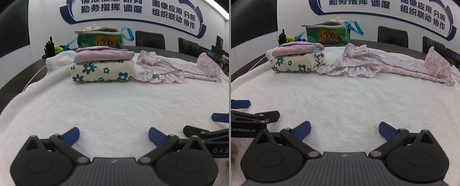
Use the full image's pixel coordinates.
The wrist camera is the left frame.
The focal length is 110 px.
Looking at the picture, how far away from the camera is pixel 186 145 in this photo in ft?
0.215

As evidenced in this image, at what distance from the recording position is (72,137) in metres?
0.115

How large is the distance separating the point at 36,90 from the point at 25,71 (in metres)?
0.391

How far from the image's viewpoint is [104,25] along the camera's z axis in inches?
75.04

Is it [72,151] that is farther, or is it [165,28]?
[165,28]

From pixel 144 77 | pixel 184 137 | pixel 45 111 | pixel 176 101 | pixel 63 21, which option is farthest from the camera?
pixel 63 21

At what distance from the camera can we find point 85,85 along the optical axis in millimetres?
256

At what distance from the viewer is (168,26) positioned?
1850mm

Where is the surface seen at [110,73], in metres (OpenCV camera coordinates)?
(-0.011, -0.072, 0.247)

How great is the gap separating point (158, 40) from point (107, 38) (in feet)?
4.016

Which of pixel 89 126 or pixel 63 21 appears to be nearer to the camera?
pixel 89 126

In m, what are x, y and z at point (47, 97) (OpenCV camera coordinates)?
(-0.162, -0.014, 0.218)

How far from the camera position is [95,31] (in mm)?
493

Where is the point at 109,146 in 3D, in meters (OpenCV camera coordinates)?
(-0.008, 0.057, 0.133)

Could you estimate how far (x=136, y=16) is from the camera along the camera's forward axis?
5.813 feet

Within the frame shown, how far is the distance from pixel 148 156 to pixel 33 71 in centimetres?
60.7

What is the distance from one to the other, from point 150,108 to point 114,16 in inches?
98.26

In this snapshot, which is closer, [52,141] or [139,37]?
[52,141]

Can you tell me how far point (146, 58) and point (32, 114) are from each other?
402mm

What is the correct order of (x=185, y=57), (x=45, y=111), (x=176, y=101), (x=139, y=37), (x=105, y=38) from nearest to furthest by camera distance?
(x=45, y=111) → (x=176, y=101) → (x=105, y=38) → (x=185, y=57) → (x=139, y=37)

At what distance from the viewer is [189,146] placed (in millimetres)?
63

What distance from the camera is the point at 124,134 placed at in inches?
5.86

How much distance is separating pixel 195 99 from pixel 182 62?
1.220ft
